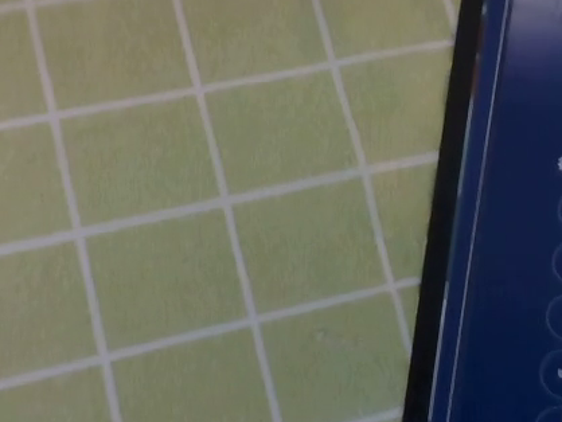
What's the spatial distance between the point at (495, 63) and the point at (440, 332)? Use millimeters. 102 mm or so.
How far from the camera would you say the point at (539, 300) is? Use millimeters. About 274 mm from the camera.
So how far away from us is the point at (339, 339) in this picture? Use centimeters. Depth: 27.4 cm.
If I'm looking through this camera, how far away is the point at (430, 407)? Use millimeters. The depth is 268 mm.
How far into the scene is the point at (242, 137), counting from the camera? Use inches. Roughly 11.3 in.
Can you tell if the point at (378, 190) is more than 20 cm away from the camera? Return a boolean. true
